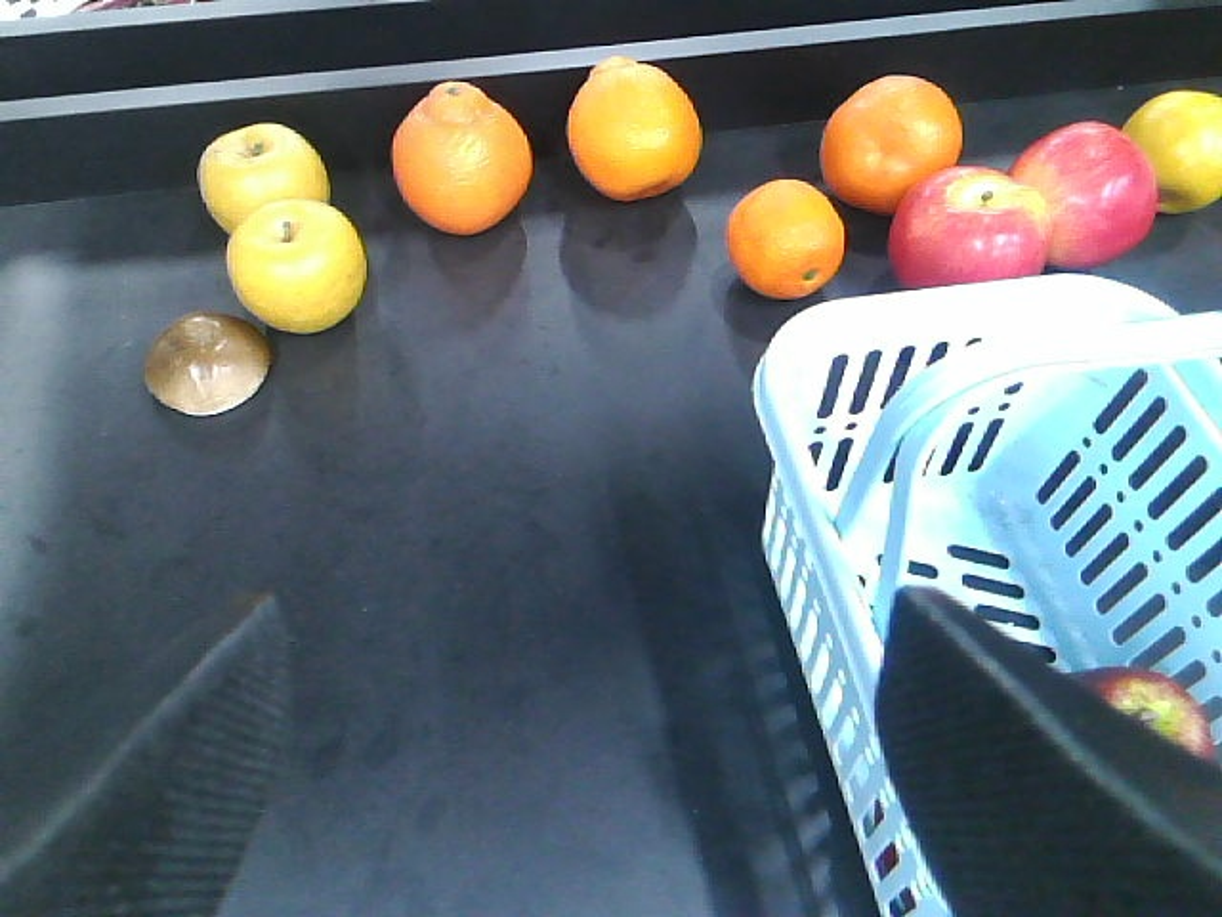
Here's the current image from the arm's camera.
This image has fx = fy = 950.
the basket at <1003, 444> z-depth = 510 millimeters
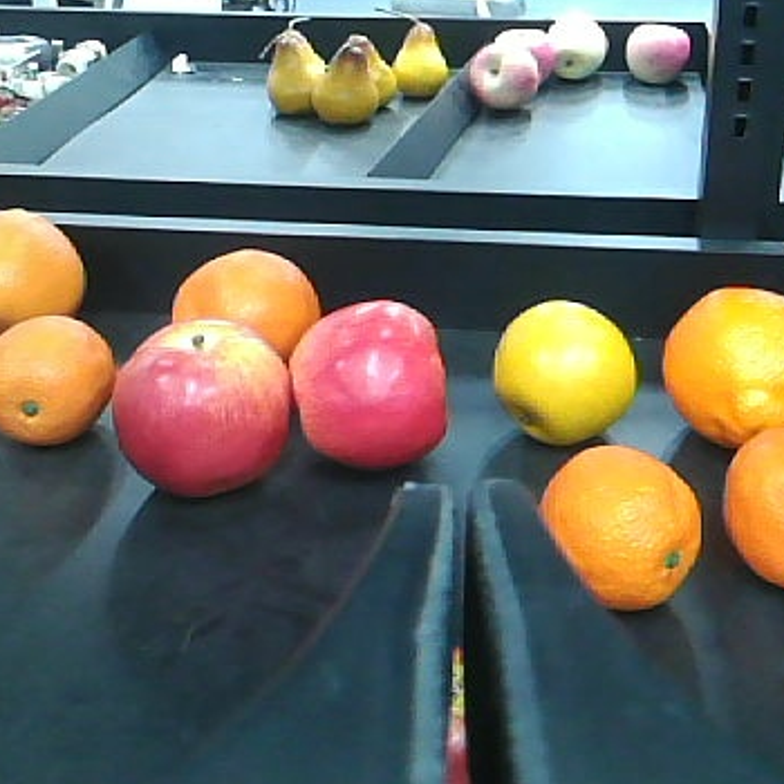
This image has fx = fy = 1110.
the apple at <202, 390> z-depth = 569 millimeters
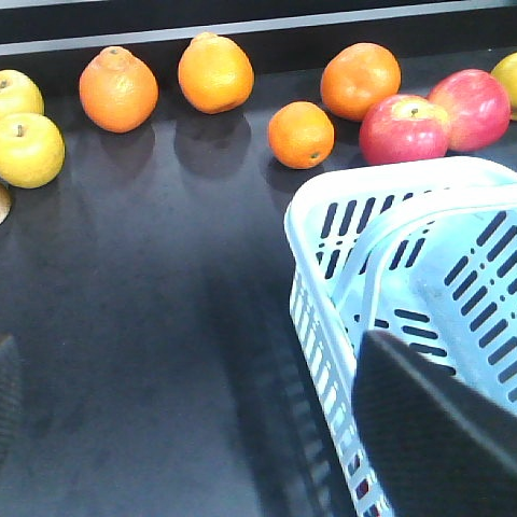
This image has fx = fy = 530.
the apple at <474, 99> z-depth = 591 millimeters
